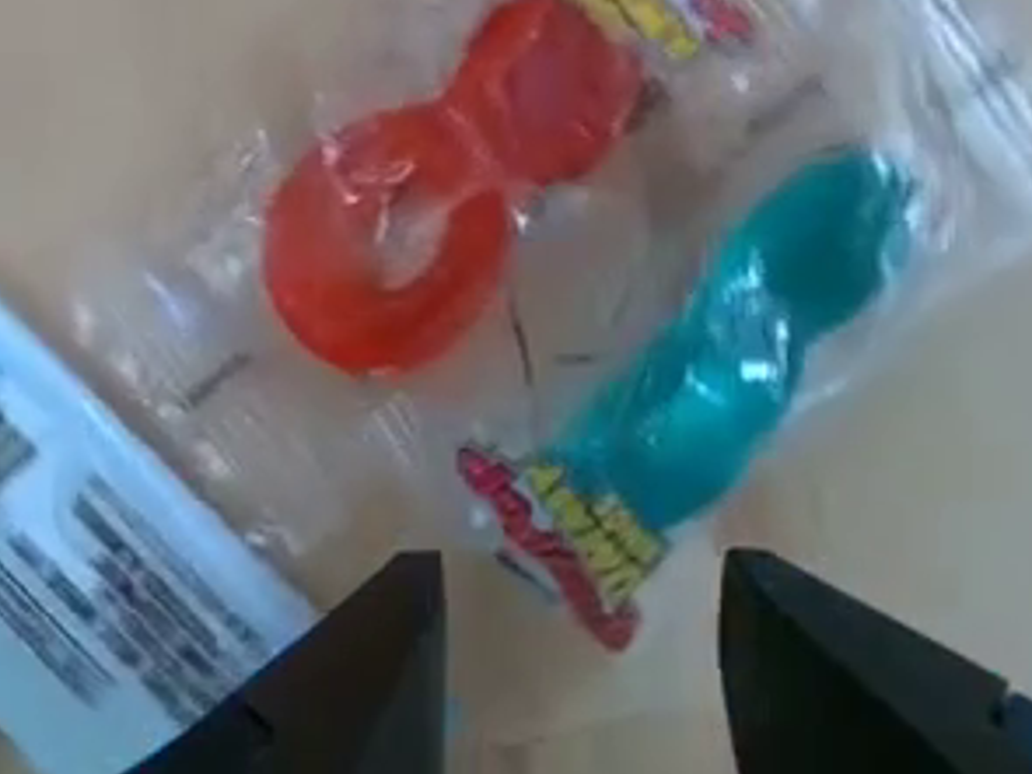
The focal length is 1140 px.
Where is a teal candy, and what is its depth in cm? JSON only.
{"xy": [673, 425], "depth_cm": 11.0}
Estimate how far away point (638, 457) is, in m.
0.11
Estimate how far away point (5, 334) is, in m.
0.11
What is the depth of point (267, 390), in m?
0.12
